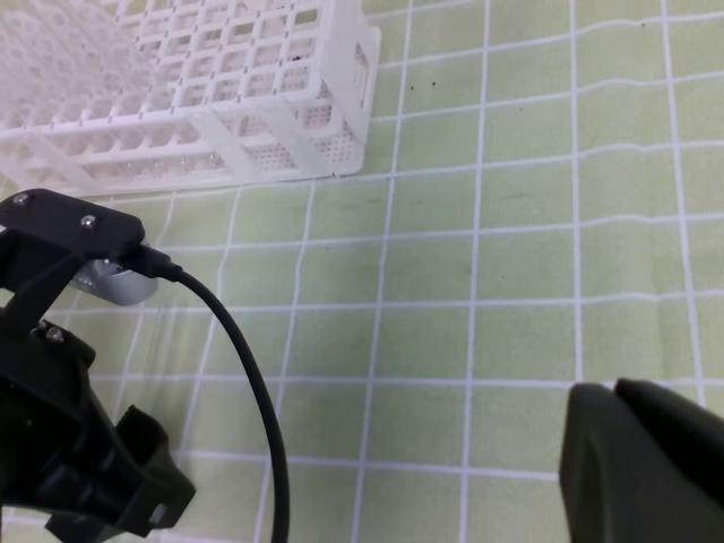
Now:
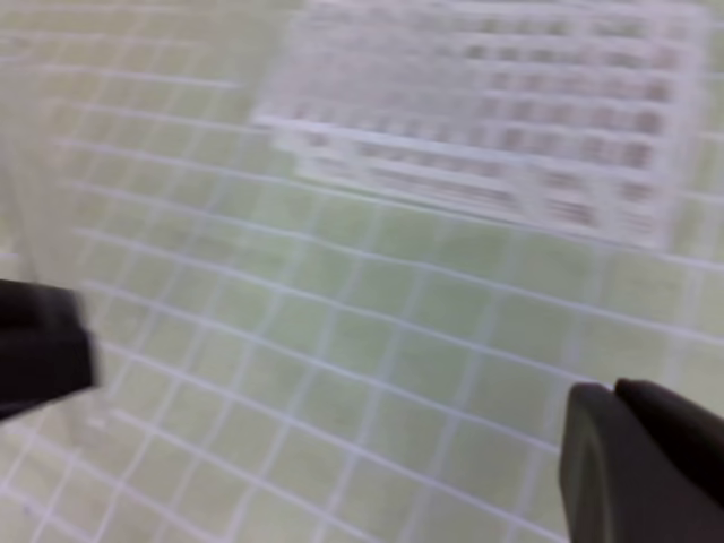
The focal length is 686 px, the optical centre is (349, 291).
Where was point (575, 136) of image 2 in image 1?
[246, 77]
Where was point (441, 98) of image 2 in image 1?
[124, 76]
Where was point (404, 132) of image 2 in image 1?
[95, 115]
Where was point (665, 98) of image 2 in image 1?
[315, 27]
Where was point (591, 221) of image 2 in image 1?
[293, 161]
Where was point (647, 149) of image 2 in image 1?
[307, 72]
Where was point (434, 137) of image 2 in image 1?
[124, 111]
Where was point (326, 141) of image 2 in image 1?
[27, 147]
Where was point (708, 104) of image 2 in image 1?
[375, 42]
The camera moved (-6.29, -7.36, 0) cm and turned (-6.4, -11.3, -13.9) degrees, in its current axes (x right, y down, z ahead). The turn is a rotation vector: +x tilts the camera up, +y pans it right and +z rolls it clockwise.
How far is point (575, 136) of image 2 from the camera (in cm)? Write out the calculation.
Match in image 1: (246, 77)
Lens distortion: small
Without the rotation = (246, 77) rotated by (6.4, 11.3, 13.9) degrees = (446, -12)
Parallax in y = -12 − 136 = -148 px
Pixels from centre = -12 − 291 = -303 px
Depth = (focal length × move down − pixels from centre × move ahead) / parallax = (686 × (-7.36) − (-303) × 0) / (-148) = (-5048.96 − 0) / (-148) = -5048.96 / (-148) = 34.1 cm
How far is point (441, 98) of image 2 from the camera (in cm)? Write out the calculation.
Match in image 1: (124, 76)
Lens distortion: small
Without the rotation = (124, 76) rotated by (6.4, 11.3, 13.9) degrees = (326, -34)
Parallax in y = -34 − 98 = -132 px
Pixels from centre = -34 − 291 = -325 px
Depth = (focal length × move down − pixels from centre × move ahead) / parallax = (686 × (-7.36) − (-325) × 0) / (-132) = (-5048.96 − 0) / (-132) = -5048.96 / (-132) = 38.2 cm
